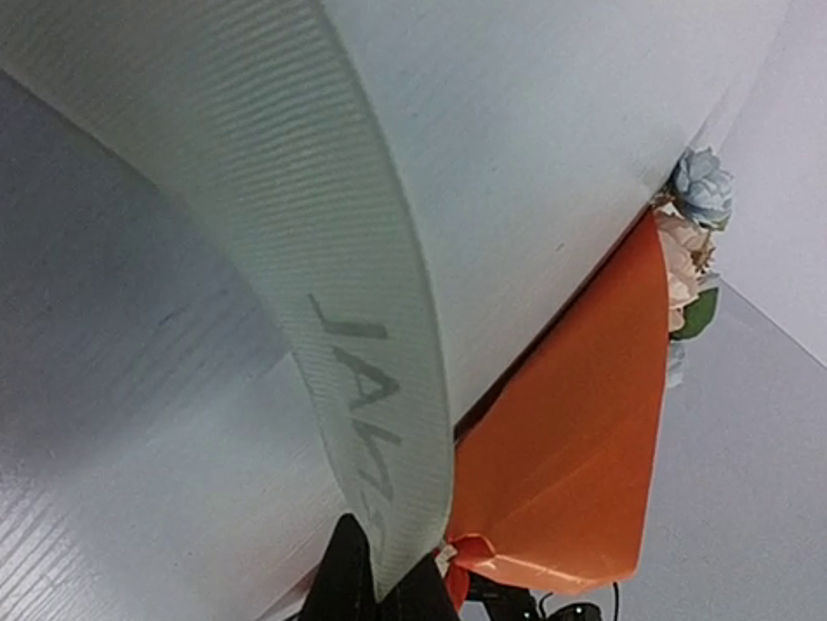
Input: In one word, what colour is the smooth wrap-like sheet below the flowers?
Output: Orange
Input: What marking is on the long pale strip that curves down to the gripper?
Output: Dark printed capital letters
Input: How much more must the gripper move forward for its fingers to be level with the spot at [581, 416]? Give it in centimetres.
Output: 18.6
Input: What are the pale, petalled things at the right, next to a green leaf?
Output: They are flowers, which look artificial.
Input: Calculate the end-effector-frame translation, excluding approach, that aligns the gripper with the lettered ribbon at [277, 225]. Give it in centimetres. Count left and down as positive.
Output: 1.3, -5.8
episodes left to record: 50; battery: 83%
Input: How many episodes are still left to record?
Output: There are 50 episodes left to record.
